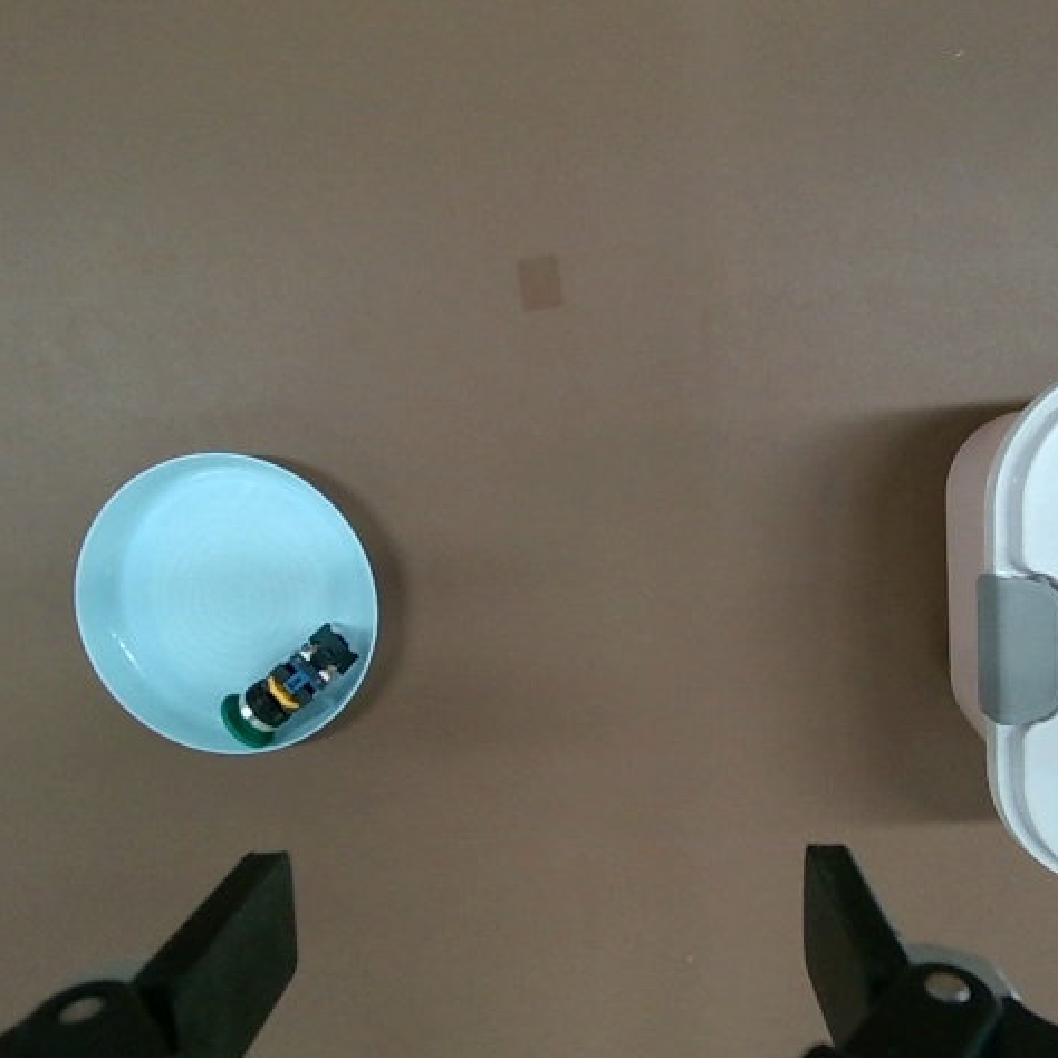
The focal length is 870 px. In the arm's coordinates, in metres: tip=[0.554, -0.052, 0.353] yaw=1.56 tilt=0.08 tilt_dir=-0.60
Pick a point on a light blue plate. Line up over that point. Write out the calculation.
Light blue plate: at (217, 559)
Spot straight below the gripper: (618, 548)
Offset right in the image ≈ -0.249 m
Offset up in the image ≈ -0.004 m
Image right, in the arm's axes = (cos(yaw), sin(yaw)) = (cos(1.56), sin(1.56)) = (0.011, 1.000)
Image up, in the arm's axes = (-sin(yaw), cos(yaw)) = (-1.000, 0.011)
Move = offset right * image right + offset up * image up = -0.249 * (0.011, 1.000) + (-0.004) * (-1.000, 0.011) = (0.001, -0.249) m
Target = tip + move = (0.554, -0.052) + (0.001, -0.249) = (0.555, -0.301) m
Length of the move = sqrt(0.001^2 + (-0.249)^2) = 0.249 m
Lined up before moving (within 0.02 m)? 0.249 >= 0.02, so no
